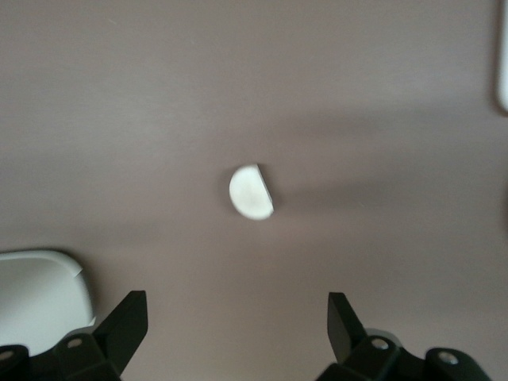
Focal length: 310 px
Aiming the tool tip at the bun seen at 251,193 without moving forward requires 4 mm to the right and 46 mm up.
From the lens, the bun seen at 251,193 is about 358 mm away.
